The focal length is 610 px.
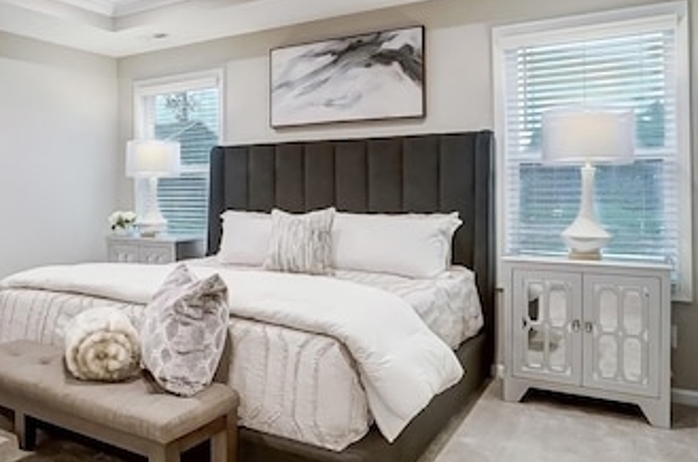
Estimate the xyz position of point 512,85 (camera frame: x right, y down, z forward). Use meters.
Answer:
(1.00, -0.94, 4.04)

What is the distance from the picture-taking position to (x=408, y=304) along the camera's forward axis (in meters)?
2.85

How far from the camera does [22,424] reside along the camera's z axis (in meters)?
2.66

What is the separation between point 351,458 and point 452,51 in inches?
116

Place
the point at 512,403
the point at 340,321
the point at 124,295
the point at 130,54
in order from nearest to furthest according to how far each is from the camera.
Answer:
1. the point at 340,321
2. the point at 124,295
3. the point at 512,403
4. the point at 130,54

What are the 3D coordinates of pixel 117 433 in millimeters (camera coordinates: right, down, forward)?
(-744, 645, 1883)

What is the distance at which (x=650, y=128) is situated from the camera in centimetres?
377

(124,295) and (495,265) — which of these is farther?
(495,265)

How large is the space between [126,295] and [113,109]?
3.42m

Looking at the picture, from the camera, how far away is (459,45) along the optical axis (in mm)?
4112

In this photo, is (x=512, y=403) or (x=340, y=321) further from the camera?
(x=512, y=403)

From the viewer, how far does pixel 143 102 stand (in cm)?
536

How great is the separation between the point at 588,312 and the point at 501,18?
187cm

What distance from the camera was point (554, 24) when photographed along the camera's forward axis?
12.7ft

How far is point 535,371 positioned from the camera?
3604 mm

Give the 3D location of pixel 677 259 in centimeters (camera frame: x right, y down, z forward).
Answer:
(177, 14, 374)

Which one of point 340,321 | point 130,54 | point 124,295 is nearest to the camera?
point 340,321

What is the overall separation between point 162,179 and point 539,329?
135 inches

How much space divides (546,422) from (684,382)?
914 millimetres

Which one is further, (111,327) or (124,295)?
(124,295)

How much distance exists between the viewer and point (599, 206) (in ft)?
12.8

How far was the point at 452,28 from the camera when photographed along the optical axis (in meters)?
4.12

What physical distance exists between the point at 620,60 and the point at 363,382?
8.88ft
